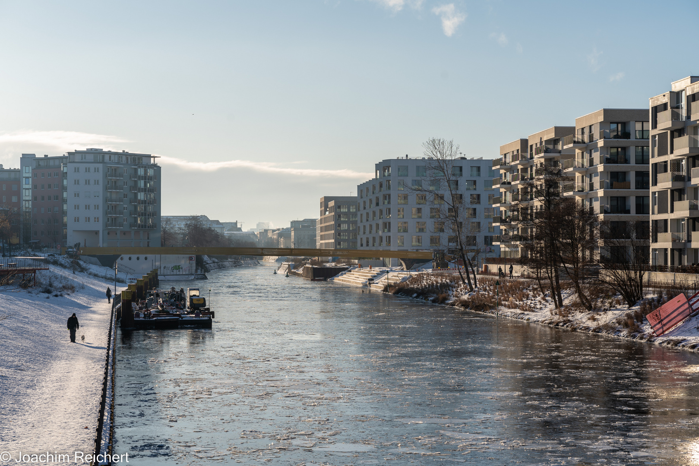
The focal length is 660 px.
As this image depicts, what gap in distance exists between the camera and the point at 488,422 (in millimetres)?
22844

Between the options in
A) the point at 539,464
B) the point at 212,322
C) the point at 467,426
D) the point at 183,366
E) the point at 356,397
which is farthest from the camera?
the point at 212,322

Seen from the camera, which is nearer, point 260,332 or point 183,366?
point 183,366

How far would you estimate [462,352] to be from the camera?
131ft

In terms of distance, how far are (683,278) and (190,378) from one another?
1573 inches

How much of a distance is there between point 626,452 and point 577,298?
130 feet

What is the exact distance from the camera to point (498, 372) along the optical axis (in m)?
32.8

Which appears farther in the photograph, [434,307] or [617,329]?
[434,307]

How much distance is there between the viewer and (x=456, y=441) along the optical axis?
20609 mm

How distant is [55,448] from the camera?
1875cm

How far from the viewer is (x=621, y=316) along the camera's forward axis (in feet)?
159

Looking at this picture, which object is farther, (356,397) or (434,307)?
(434,307)

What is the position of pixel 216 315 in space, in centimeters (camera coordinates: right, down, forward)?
(-1302, 807, 6444)

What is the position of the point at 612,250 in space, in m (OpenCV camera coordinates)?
(21.79, 1.45, 54.81)

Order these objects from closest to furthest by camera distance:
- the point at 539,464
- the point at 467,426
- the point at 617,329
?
the point at 539,464, the point at 467,426, the point at 617,329

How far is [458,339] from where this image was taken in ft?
151

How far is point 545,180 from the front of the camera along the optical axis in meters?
58.2

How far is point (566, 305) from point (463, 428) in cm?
3793

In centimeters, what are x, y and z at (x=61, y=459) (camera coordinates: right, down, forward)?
(-771, 608, 1769)

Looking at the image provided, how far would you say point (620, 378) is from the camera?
30625 millimetres

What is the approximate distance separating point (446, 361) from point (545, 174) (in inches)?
1159

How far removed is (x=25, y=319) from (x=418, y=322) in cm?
3101

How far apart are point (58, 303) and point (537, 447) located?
175ft
